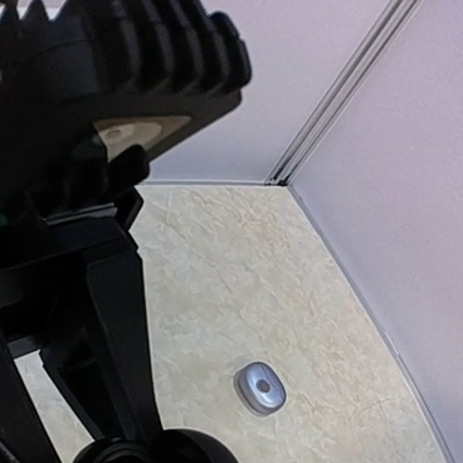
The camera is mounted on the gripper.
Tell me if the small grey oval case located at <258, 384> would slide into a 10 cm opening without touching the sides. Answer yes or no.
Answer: Yes
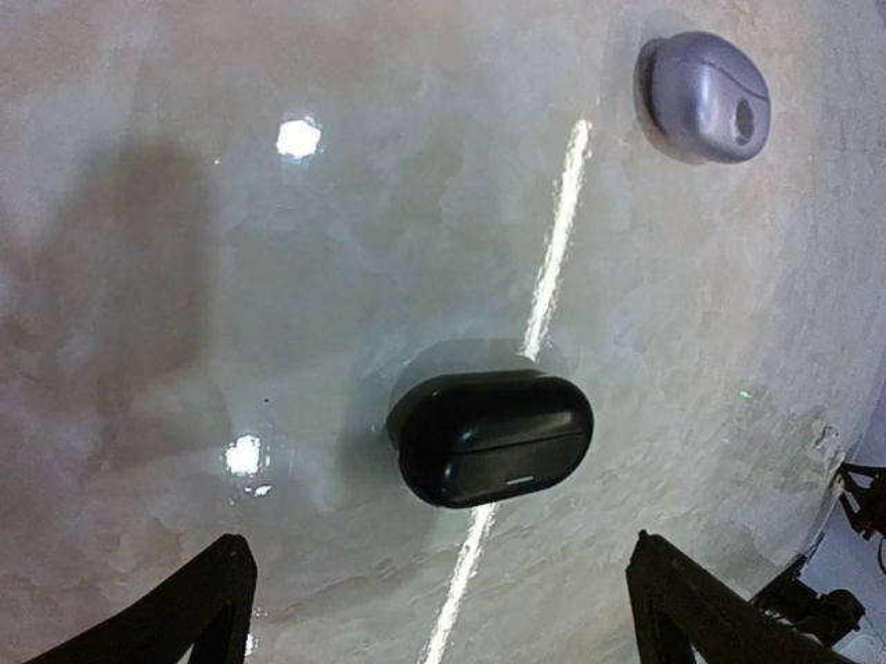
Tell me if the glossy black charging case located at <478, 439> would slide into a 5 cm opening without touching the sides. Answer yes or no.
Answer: Yes
